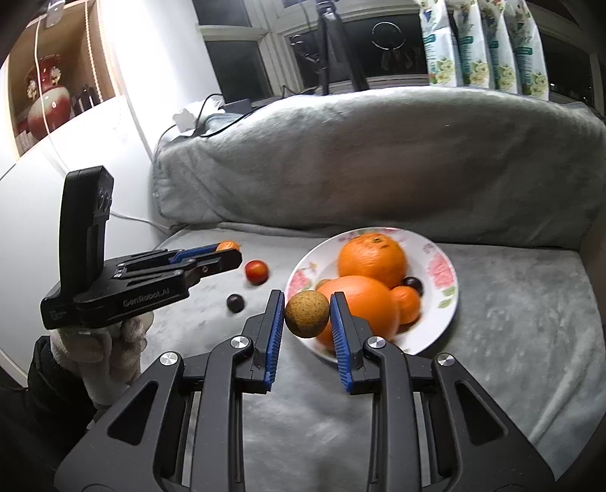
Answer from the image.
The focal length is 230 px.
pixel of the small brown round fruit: (306, 313)
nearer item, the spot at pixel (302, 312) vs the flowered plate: the spot at pixel (302, 312)
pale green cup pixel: pale green cup not found
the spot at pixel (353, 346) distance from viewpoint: 7.4 centimeters
